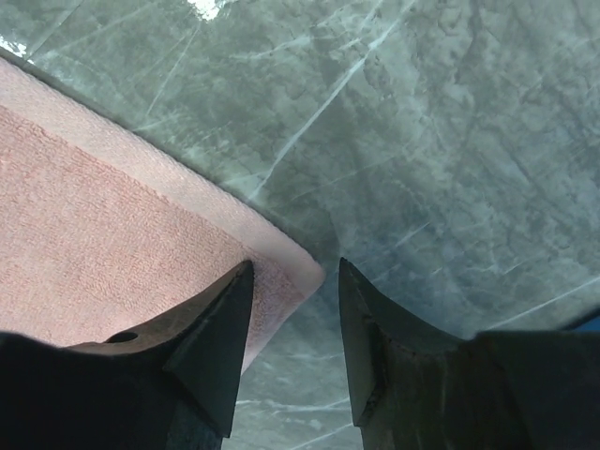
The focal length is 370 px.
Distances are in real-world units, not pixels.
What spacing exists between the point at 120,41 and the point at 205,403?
0.107m

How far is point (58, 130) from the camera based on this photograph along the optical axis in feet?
0.393

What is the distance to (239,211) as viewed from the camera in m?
0.141

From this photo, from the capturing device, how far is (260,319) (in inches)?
6.42

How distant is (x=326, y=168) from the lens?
0.139 m

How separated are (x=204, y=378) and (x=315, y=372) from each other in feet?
0.361

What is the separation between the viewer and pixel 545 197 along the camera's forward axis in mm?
160

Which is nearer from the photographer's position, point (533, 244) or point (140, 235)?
point (140, 235)

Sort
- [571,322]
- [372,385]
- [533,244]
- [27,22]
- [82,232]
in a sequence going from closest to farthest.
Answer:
[372,385], [27,22], [82,232], [533,244], [571,322]

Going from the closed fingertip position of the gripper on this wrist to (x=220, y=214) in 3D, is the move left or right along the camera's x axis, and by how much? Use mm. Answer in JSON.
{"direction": "left", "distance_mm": 28}

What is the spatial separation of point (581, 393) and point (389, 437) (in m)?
0.047

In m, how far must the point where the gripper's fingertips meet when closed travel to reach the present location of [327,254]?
0.016

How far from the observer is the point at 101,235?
0.446ft

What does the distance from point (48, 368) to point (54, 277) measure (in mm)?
123

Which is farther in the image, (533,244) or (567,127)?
(533,244)

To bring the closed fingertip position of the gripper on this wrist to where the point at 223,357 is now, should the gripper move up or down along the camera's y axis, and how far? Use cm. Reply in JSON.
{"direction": "down", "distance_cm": 1.8}

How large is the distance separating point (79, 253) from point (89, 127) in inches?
1.89

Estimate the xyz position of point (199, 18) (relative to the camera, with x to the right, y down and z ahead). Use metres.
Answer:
(-0.034, -0.063, 0.113)

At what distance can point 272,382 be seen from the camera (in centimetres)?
18.0

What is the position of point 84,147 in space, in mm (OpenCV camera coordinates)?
(-75, -25, 123)

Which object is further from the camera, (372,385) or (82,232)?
(82,232)

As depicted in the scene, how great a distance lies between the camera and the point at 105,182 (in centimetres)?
12.9

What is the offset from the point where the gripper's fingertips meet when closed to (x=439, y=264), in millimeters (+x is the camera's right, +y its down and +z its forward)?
(65, 0, 17)

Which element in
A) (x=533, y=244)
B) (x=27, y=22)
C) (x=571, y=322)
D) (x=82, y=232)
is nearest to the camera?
(x=27, y=22)

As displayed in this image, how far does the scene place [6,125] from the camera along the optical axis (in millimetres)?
116

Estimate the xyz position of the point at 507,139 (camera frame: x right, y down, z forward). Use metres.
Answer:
(0.080, -0.033, 0.146)

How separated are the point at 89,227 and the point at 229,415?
0.274ft
